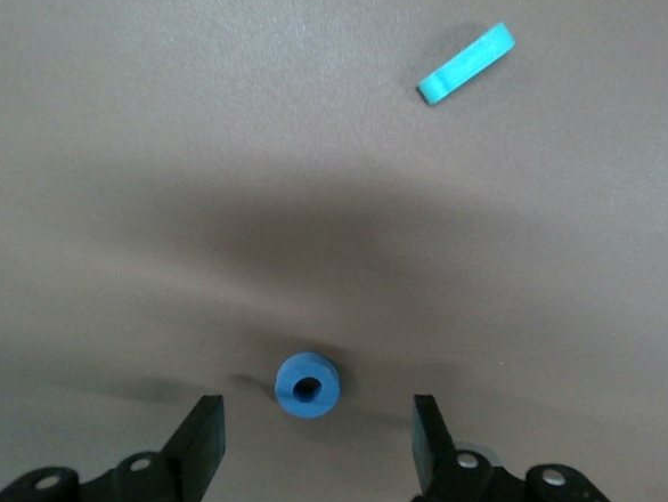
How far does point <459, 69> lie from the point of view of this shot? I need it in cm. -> 14.0 centimetres from the camera.
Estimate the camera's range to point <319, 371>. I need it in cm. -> It's about 17.1 centimetres away.
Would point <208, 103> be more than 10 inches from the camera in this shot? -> No
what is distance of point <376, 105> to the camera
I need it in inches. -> Looks like 6.0 inches.
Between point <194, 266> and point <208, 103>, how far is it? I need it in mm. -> ~58 millimetres
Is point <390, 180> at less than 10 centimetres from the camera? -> No
